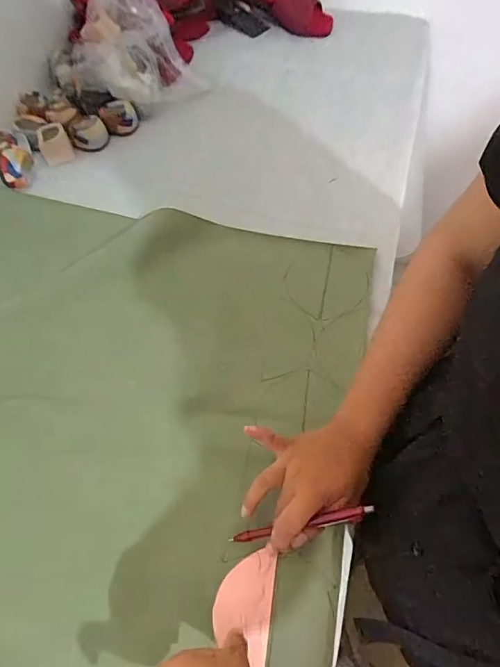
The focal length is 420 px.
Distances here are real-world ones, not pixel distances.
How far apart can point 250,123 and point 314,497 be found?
2.443 feet

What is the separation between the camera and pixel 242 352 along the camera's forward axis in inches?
20.58

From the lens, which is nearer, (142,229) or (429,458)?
(429,458)

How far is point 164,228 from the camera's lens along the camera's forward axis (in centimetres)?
59.2

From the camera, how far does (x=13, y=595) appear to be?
0.410 m

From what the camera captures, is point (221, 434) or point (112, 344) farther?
point (112, 344)

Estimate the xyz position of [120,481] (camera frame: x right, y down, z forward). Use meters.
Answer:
(-0.138, 0.158, 0.451)

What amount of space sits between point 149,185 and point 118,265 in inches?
6.82

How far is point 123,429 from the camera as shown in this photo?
18.46 inches

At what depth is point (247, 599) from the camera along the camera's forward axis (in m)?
0.393

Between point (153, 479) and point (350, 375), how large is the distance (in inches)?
9.73

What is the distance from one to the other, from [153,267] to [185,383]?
0.172 metres

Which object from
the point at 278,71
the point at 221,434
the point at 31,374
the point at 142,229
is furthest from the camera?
the point at 278,71

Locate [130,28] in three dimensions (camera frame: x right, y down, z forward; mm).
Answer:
(-210, -534, 744)

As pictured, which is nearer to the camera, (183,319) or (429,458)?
(429,458)

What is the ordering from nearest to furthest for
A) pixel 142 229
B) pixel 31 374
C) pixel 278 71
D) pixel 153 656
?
pixel 153 656 → pixel 31 374 → pixel 142 229 → pixel 278 71

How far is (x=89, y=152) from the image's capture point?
0.727 m

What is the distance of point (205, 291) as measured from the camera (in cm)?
55.7

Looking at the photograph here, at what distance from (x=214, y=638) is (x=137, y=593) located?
8.3cm

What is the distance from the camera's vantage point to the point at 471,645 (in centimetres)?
30.3

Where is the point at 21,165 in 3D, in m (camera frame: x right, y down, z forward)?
(-0.364, -0.268, 0.674)

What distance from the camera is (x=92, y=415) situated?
0.483 m

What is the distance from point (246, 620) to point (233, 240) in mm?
441
